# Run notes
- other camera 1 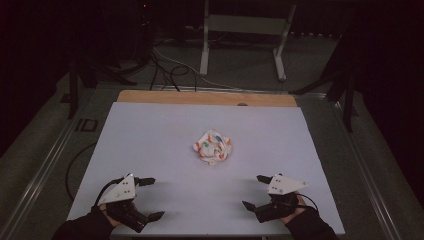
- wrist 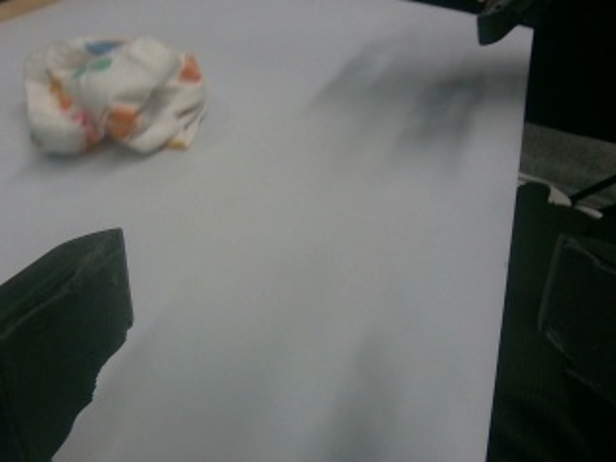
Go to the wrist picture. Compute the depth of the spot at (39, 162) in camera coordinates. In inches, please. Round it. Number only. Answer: 10
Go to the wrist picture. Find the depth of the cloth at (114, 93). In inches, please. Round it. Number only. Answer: 10
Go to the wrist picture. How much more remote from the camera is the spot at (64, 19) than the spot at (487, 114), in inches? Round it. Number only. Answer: 3
